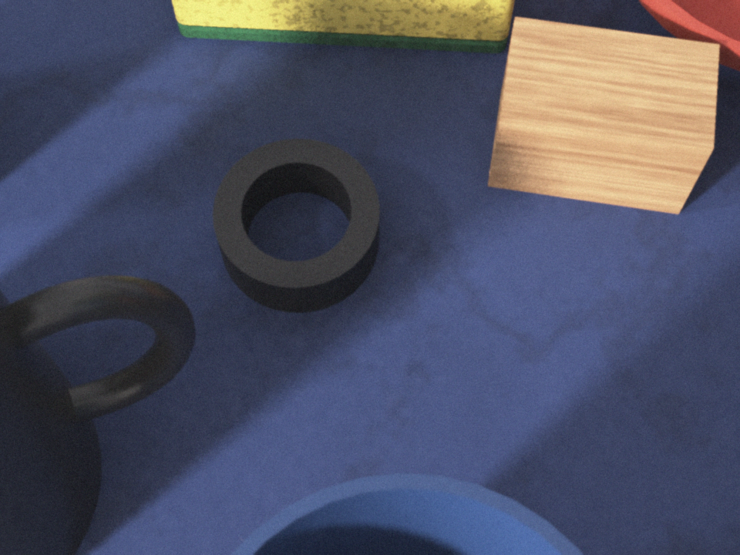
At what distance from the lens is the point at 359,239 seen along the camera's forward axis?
333 mm

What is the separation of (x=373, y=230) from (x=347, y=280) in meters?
0.02

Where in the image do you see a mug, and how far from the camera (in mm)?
(60, 412), 284 mm

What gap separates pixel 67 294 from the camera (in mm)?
251

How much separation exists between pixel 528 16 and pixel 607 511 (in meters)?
0.17

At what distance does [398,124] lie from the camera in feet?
1.21

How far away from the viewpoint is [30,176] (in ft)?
1.19

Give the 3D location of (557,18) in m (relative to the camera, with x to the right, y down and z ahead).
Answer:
(0.062, -0.086, 0.386)

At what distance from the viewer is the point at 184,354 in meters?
0.29

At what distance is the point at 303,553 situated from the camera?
0.783 ft

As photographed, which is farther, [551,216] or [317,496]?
[551,216]

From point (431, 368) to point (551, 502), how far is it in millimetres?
51

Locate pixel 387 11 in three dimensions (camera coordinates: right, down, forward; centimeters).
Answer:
(0.5, -8.3, 36.3)

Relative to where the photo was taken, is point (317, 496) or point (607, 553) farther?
point (607, 553)

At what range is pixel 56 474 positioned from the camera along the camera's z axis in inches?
11.11

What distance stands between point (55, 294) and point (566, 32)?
0.17 metres

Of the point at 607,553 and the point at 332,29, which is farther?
the point at 332,29

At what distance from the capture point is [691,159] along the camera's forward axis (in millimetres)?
327
